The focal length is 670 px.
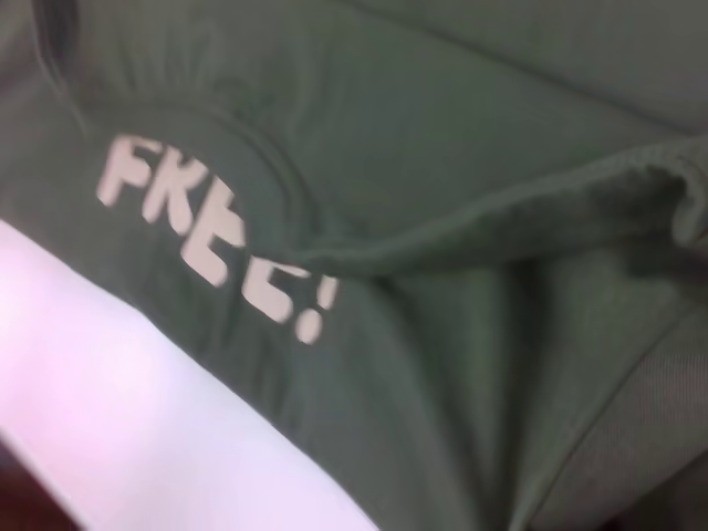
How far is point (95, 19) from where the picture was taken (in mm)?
382
